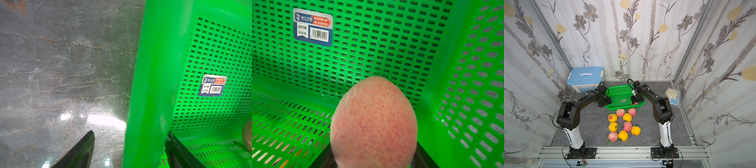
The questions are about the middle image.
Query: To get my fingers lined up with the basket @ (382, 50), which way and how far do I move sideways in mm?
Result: Right 11 millimeters.
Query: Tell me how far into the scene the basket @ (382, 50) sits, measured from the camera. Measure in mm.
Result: 128 millimeters.
